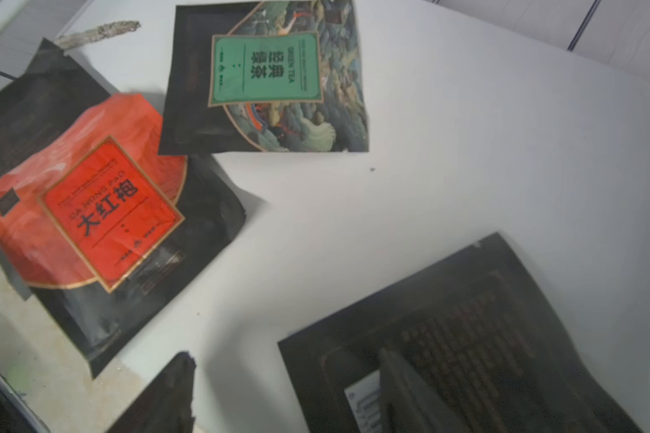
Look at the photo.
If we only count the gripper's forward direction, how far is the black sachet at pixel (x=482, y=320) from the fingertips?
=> 8 mm
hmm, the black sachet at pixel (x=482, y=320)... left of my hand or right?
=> right
